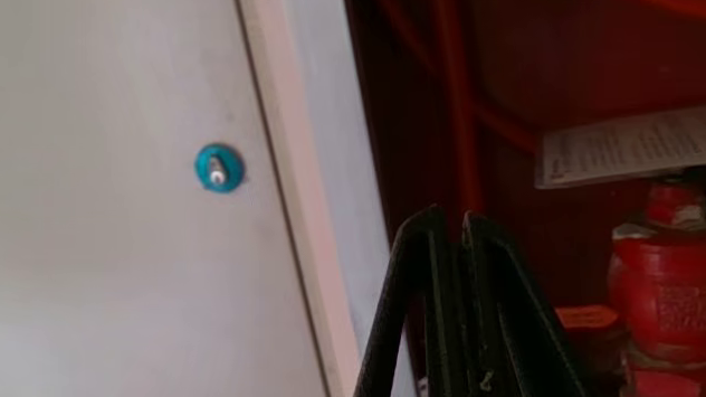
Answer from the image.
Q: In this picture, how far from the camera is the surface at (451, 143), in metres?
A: 0.569 m
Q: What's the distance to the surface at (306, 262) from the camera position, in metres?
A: 0.767 m
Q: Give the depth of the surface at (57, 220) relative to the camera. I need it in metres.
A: 0.818 m
